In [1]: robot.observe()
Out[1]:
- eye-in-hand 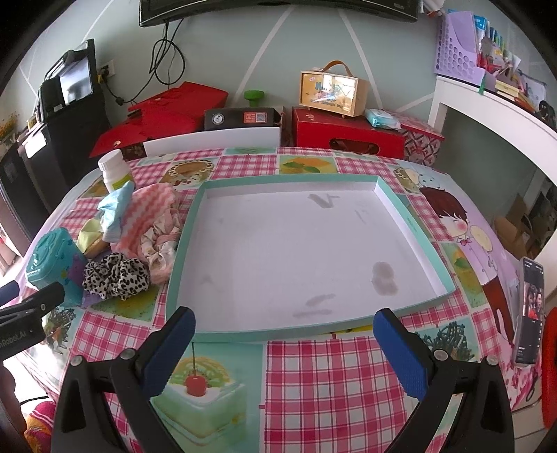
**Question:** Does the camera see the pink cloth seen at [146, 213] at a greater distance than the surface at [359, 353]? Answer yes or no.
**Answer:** Yes

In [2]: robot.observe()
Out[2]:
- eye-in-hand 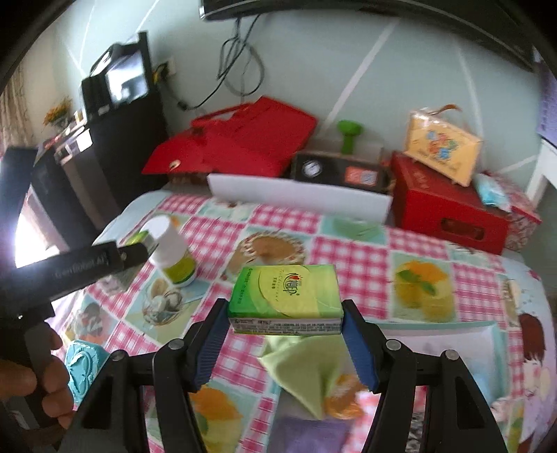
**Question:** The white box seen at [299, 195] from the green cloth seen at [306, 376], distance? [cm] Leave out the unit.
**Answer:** 33.3

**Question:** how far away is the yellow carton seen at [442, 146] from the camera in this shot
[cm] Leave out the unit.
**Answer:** 37.4

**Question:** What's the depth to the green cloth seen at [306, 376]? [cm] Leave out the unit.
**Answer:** 17.6

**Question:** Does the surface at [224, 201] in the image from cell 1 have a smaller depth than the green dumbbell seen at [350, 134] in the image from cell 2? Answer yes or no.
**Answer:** Yes

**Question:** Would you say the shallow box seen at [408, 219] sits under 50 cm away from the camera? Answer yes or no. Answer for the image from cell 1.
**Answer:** Yes

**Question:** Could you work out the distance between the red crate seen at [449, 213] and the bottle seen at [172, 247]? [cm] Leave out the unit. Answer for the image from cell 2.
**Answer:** 52.4

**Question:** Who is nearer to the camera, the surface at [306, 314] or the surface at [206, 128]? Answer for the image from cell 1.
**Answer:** surface at [306, 314]

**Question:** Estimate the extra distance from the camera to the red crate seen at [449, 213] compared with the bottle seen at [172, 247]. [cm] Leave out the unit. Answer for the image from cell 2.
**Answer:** 11.2

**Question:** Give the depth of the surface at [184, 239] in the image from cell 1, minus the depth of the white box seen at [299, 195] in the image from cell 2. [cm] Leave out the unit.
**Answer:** -19.4

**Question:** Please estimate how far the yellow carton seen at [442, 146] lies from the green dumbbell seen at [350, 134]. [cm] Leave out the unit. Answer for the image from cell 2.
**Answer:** 26.3

